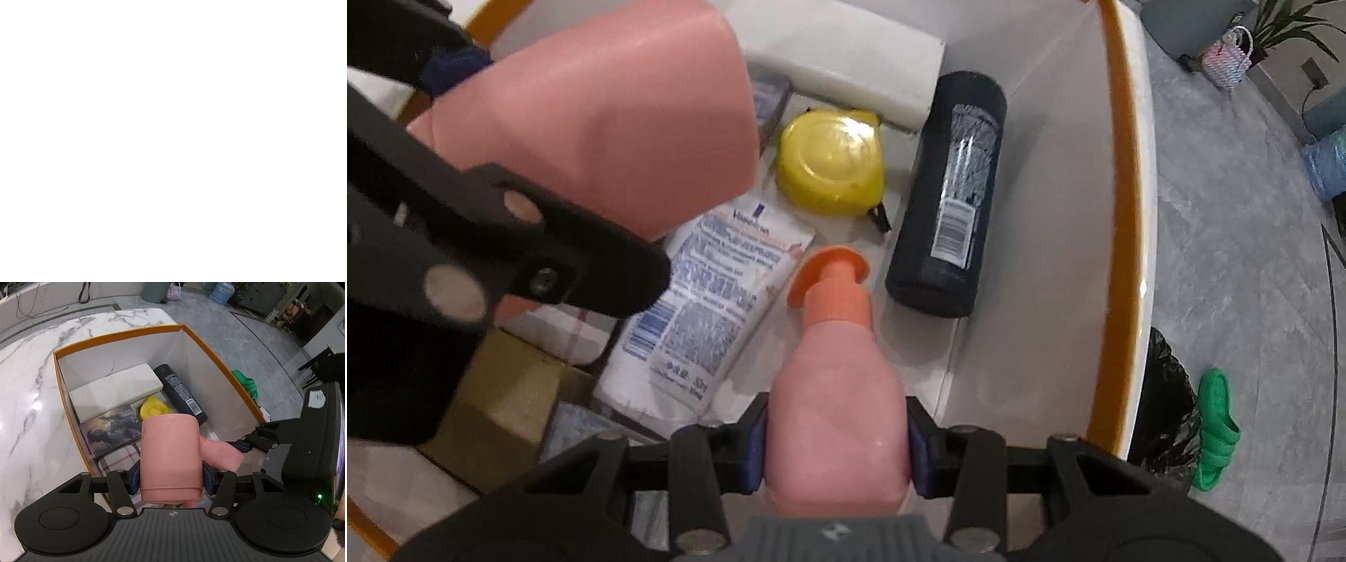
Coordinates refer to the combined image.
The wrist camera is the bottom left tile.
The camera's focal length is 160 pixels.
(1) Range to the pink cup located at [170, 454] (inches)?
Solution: 4.5 inches
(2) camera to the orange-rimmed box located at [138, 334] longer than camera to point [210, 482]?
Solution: yes
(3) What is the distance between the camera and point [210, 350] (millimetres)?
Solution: 228 millimetres
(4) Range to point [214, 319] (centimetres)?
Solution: 146.6 centimetres
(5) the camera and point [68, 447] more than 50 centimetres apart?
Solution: no
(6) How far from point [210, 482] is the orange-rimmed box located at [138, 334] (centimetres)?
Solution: 22.1 centimetres
